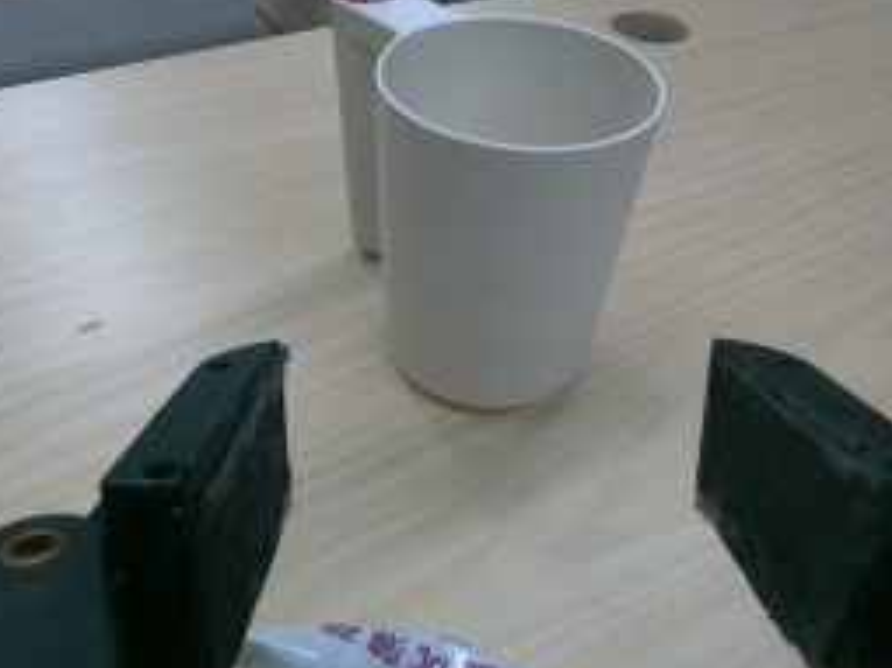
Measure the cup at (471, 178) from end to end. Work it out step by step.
True size ≈ 11.0 cm
Edge pixels: (425, 385), (507, 20)
Apparent size = √((507 - 425)² + (385 - 20)²) = 374 px
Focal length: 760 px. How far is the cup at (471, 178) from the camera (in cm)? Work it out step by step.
Distance = focal length × true size / apparent size = 760 × 11.0 / 374 = 22.4 cm
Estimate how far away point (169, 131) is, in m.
0.381
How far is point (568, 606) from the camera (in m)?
0.195
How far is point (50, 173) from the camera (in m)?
0.353
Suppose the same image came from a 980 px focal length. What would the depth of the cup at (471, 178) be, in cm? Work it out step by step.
Distance = focal length × true size / apparent size = 980 × 11.0 / 374 = 28.8 cm
